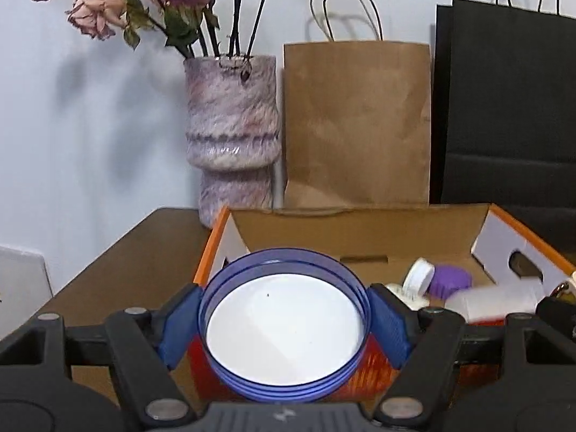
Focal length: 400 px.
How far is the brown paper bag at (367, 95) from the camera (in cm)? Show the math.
True size: about 20.5 cm
Edges: (284, 95), (430, 95)
Size in the image = 430 - 284 = 146 px
Distance from the camera = focal length * true size / size in the image = 400 * 20.5 / 146 = 56.2 cm
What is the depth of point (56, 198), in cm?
73.3
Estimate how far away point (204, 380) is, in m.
0.252
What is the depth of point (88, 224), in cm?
73.6
